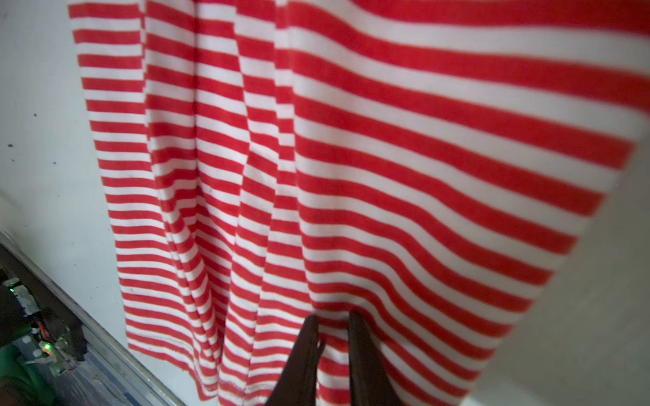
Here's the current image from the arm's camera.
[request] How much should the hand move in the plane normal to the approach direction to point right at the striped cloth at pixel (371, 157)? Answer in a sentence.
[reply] To center the striped cloth at pixel (371, 157) on the tool axis, the gripper moves 1.3cm right and 6.6cm up.
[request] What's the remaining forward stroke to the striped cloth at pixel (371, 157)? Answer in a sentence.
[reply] The striped cloth at pixel (371, 157) lies ahead of the gripper tips, along the gripper axis, by 0.7cm.
